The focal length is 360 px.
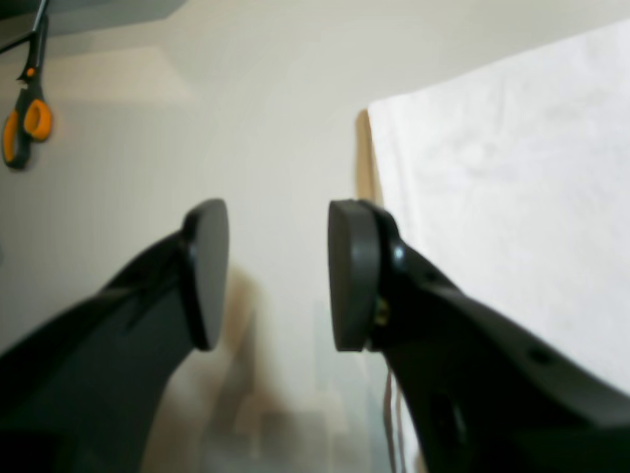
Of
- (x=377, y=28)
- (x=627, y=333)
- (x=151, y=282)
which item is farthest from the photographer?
(x=377, y=28)

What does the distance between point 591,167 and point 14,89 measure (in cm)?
58.0

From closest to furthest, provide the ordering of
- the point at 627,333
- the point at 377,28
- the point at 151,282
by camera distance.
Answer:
the point at 151,282, the point at 627,333, the point at 377,28

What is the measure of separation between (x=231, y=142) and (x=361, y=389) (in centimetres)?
18.6

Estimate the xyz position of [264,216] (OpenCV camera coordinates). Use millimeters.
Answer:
(-34, -13, 234)

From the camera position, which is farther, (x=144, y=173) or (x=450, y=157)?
(x=144, y=173)

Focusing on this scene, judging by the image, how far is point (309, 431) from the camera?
0.193m

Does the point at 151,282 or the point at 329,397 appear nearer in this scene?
the point at 151,282

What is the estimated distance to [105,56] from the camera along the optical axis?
0.352m

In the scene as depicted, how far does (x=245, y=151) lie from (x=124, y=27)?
0.765ft

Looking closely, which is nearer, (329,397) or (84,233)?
(329,397)

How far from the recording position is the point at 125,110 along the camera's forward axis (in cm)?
31.9

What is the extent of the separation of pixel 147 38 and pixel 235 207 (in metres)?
0.218

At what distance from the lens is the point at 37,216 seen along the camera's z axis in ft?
1.100

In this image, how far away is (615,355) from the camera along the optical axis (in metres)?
0.156

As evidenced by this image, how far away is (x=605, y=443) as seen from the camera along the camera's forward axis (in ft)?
0.139

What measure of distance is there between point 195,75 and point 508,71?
22.8 cm

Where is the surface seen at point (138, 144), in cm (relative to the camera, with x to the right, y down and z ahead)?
(-15.5, -8.0, 30.1)

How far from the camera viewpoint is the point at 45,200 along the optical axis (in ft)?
1.106

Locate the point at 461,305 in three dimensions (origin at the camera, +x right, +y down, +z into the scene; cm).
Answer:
(2.9, 1.4, 7.2)

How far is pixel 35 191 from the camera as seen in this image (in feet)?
1.142

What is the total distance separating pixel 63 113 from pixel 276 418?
0.376 metres

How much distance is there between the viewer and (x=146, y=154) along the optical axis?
294 mm
